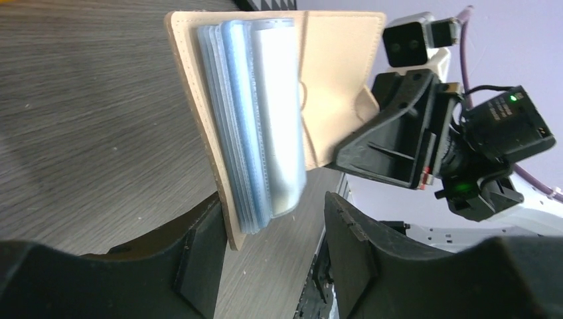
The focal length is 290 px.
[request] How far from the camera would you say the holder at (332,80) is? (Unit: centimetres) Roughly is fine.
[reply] approximately 20 cm
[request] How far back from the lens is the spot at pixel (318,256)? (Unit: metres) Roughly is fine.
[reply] approximately 0.52 m
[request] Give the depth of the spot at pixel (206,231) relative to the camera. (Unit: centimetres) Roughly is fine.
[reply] approximately 10 cm
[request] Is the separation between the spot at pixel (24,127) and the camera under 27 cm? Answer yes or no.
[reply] yes
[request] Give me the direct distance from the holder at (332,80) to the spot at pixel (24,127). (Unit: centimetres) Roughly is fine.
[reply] approximately 19 cm
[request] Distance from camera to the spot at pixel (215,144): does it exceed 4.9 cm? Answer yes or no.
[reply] yes
